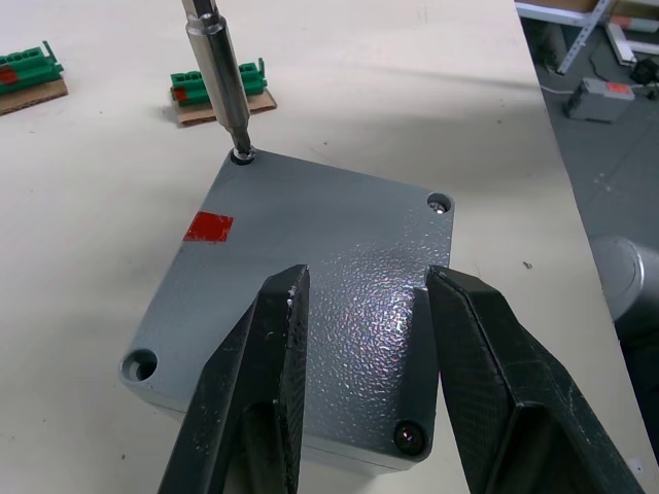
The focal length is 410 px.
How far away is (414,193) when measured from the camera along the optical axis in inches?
4.54

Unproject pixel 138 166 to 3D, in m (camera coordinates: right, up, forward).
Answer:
(-0.085, 0.036, 0.178)

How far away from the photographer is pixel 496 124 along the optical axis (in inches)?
8.46

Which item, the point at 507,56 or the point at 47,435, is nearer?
the point at 47,435

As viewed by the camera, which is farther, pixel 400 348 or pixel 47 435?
pixel 47 435

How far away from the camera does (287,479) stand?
0.220 ft

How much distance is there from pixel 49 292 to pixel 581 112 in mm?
1441

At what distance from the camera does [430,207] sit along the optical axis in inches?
4.59

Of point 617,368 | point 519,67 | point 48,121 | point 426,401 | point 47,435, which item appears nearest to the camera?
point 426,401

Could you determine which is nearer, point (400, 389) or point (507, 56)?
point (400, 389)

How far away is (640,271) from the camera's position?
0.889 ft

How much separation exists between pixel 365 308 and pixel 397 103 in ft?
0.500

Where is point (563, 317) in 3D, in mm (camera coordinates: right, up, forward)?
(90, -27, 156)

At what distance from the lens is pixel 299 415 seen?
0.249 ft

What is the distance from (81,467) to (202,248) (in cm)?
7.5

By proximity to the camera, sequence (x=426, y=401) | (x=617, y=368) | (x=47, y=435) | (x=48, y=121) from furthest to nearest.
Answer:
(x=48, y=121), (x=617, y=368), (x=47, y=435), (x=426, y=401)

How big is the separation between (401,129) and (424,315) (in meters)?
0.133

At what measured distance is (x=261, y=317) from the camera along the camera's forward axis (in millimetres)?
73

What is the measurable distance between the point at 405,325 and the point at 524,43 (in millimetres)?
249

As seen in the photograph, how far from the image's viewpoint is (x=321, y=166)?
117mm

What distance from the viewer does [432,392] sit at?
86 mm

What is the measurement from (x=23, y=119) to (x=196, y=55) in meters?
0.155

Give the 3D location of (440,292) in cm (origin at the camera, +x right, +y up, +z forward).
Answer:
(2.4, -1.0, 8.8)
